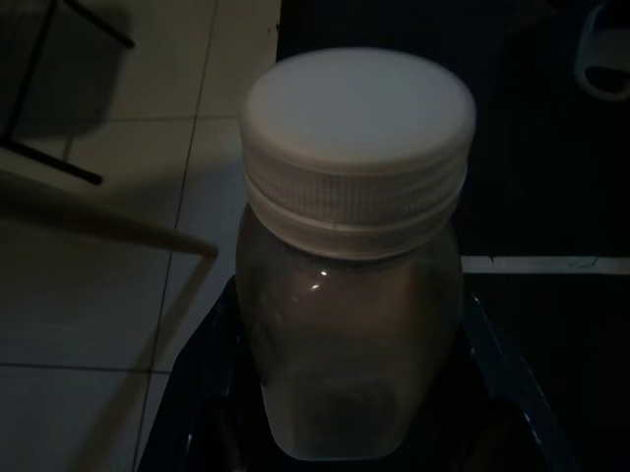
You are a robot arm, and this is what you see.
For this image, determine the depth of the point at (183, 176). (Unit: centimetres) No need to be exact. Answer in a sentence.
Along the camera's viewing axis, the point at (183, 176) is 91 cm out.

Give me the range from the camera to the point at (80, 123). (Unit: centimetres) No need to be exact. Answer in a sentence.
From the lens, the point at (80, 123) is about 97 cm away.

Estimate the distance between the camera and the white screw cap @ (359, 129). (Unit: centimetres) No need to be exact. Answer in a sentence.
The distance from the camera to the white screw cap @ (359, 129) comes out to 6 cm.

